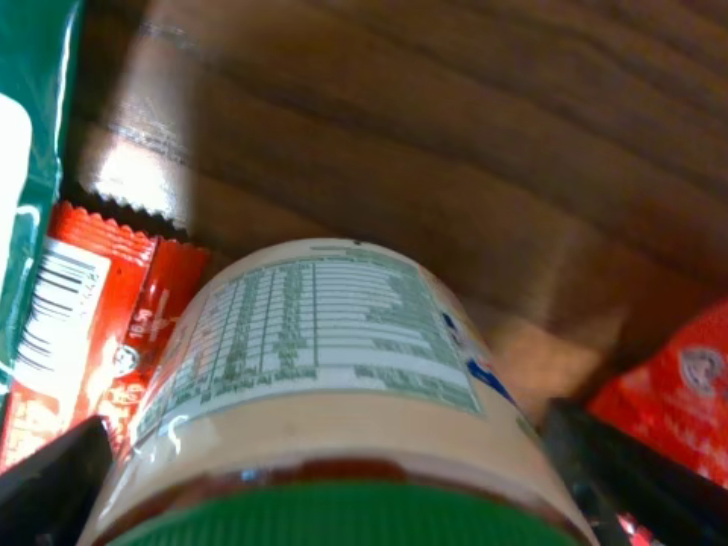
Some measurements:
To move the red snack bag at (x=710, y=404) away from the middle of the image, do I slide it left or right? right
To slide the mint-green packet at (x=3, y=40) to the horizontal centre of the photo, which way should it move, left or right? right
